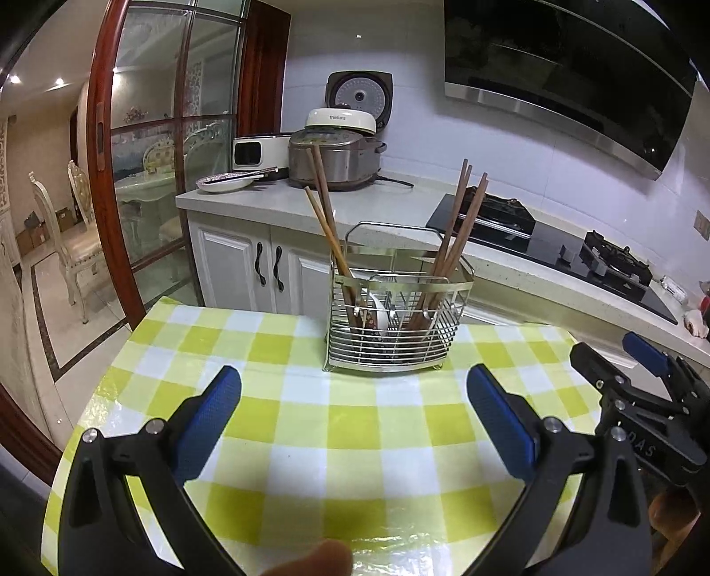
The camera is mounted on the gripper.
Estimate the camera's range to the surface at 186,247. [cm] A rough figure will do. Don't use digits.
Answer: ninety-nine centimetres
At what distance from the camera does the surface at 568,356 appear in cm? A rough figure will do. Don't use digits.
Answer: thirty-eight centimetres
Estimate how far the surface at 461,265 lies from the surface at 186,247 in the physical scene. [cm] A rough figure will do. Don't use digits.
Answer: one hundred nine centimetres
How far away from the viewer does the surface at 229,443 sit in cm? A rough figure will do. Don't use digits.
Answer: twenty-four centimetres
Does the surface at 261,450 appear deeper in the image than the surface at 461,265? Answer yes or no.
Answer: no
The surface at 159,431 is how far from the camera in cm? A rough figure will do. Don't use digits.
Answer: six centimetres
If I'm looking through this camera, how far away is the surface at 371,93 in cm? A rough figure will do. Don't use digits.
Answer: eighty-one centimetres
